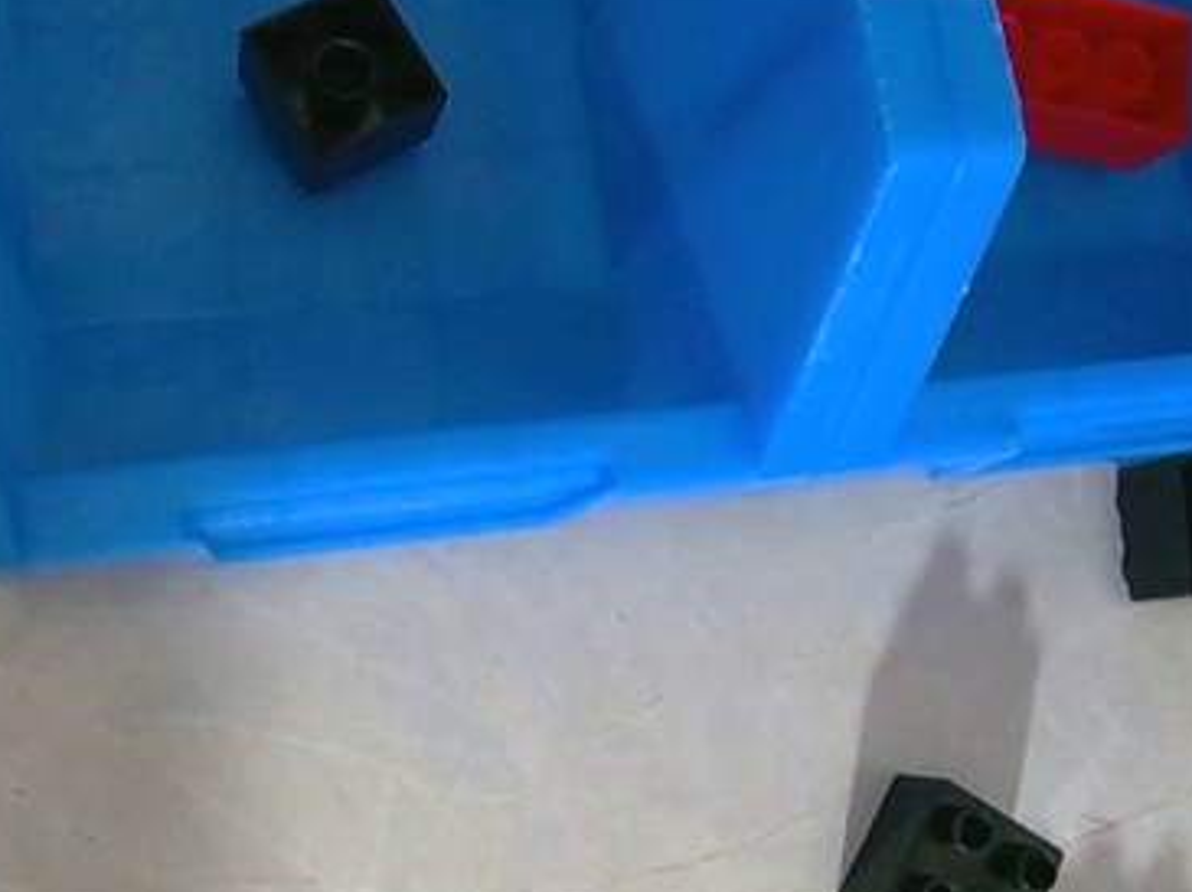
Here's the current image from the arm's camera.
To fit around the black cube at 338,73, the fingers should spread 36 mm.
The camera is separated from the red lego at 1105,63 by 294 mm.
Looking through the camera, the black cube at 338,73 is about 261 mm away.
